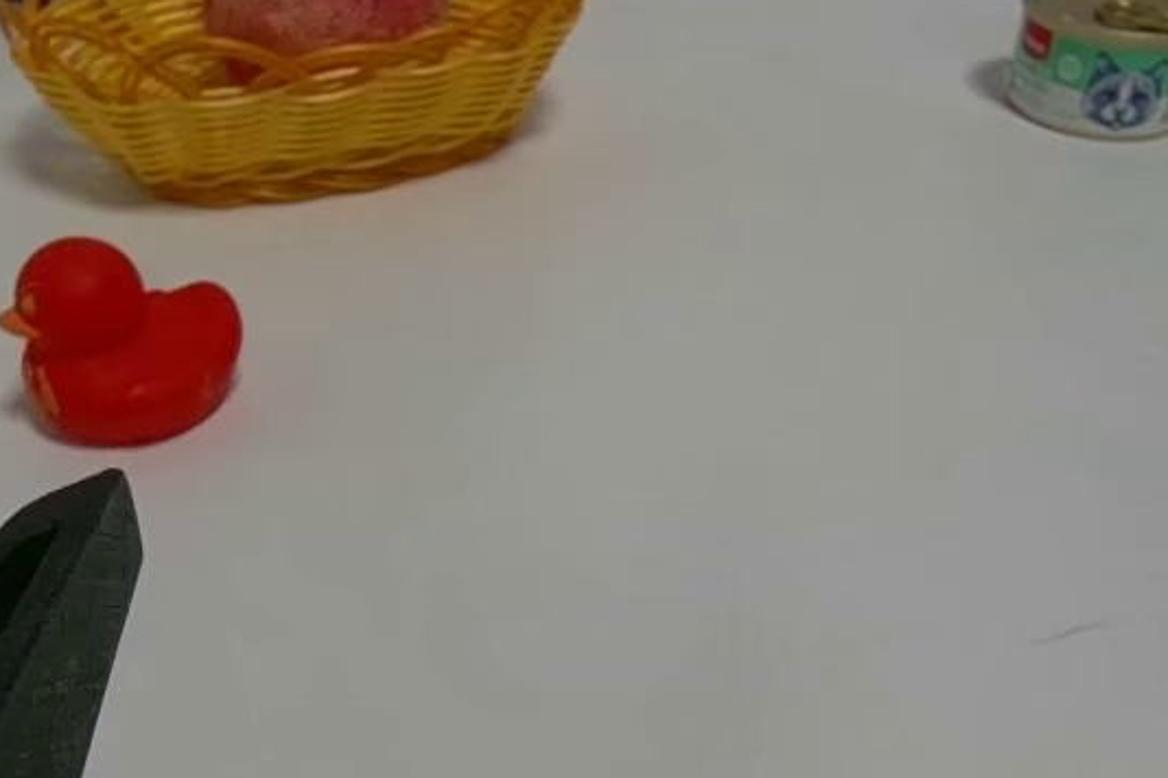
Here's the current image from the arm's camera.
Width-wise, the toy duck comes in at 5.0 centimeters.
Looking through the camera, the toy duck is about 31.4 centimeters away.
